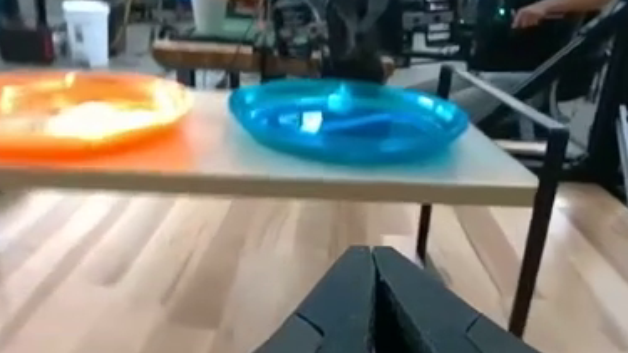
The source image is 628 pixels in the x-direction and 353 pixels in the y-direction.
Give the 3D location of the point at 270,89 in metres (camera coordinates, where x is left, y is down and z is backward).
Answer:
(0.033, -0.066, -0.414)

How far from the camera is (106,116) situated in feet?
1.237

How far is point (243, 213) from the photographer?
612mm

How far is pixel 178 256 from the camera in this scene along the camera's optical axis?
0.508 m

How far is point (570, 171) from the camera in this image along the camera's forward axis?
0.738 meters

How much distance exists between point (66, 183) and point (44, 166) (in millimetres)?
13

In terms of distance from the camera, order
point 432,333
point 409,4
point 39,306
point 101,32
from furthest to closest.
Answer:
point 101,32
point 409,4
point 39,306
point 432,333

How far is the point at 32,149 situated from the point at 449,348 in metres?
0.269

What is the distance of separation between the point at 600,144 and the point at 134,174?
649mm

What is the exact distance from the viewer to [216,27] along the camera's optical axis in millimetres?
1999

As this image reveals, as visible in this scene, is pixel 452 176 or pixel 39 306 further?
pixel 39 306

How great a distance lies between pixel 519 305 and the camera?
0.357 metres

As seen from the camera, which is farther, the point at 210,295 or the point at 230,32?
the point at 230,32

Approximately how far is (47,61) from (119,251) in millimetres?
5278

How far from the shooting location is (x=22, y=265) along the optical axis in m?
0.479

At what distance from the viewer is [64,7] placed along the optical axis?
5011mm

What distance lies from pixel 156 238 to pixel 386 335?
48.9 centimetres

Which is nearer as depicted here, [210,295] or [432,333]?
[432,333]

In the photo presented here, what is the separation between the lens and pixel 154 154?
0.306 metres

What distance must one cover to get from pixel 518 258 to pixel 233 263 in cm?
28.5

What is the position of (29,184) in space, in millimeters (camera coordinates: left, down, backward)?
(144, 4, -276)

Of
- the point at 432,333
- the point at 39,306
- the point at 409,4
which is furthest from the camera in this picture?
the point at 409,4

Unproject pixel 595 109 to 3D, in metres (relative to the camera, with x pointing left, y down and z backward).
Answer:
(-0.378, -0.090, -0.716)
